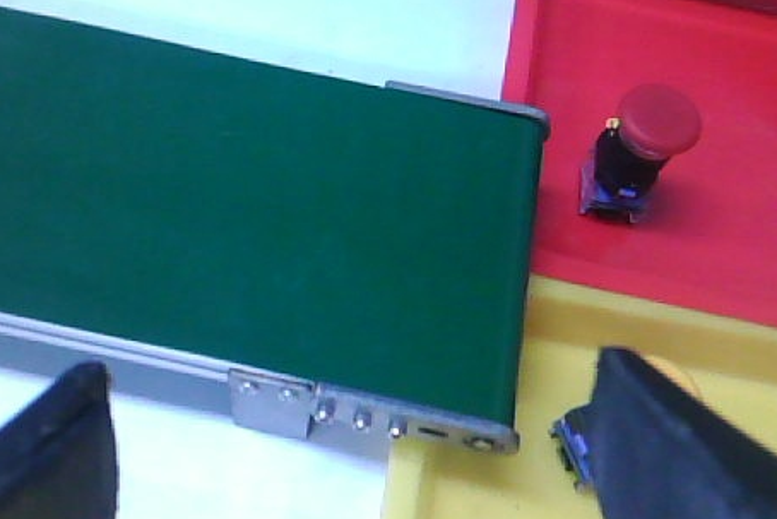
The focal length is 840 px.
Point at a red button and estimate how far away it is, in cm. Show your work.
Location: (658, 115)
Opposite edges: (620, 121), (700, 121)
Size in pixels = 700 - 620 = 80 px
True size ~ 3.6 cm
Depth = focal length * true size / size in pixels = 840 * 3.6 / 80 = 37.8 cm
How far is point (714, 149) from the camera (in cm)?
47.4
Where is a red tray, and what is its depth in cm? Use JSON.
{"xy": [772, 226], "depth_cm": 44.9}
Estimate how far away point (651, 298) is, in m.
0.39
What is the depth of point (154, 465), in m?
0.37
